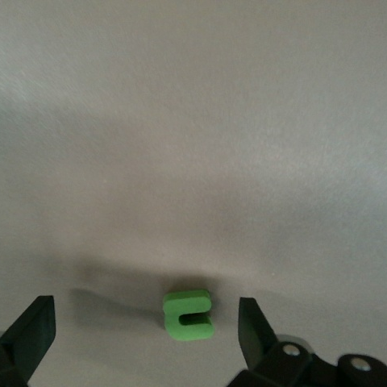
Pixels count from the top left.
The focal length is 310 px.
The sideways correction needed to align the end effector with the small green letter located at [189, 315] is 22 millimeters to the right.
